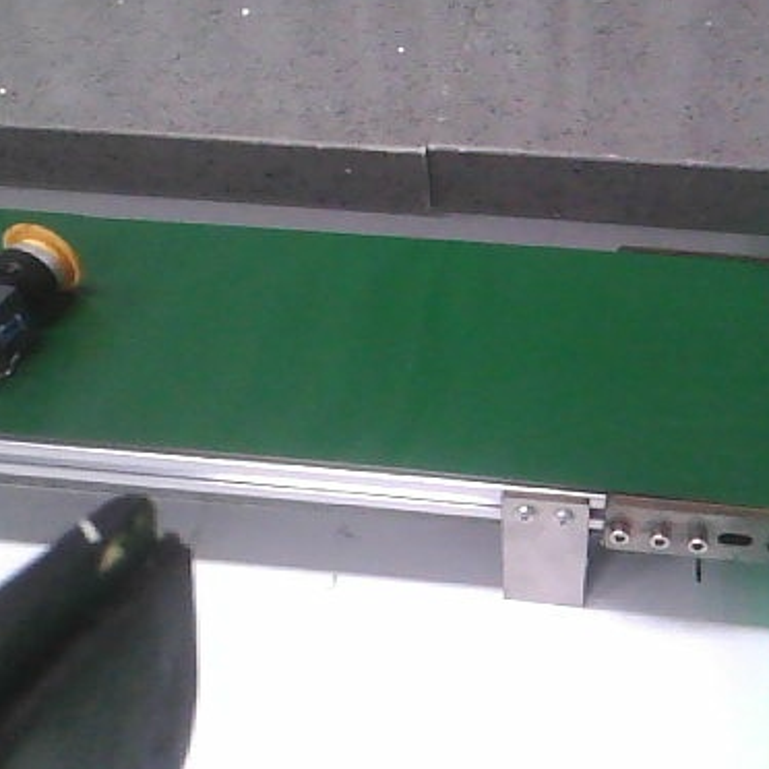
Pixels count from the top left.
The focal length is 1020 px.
Which side of the fingers is the green conveyor belt near [538, 366] on, and how far over? In centimetres, please. Just the number. Count left as positive.

-1.6

How much further along its pointing direction must the tool tip go to reach the level of the green conveyor belt near [538, 366]? In centimetres, please. Just the number.

29.5

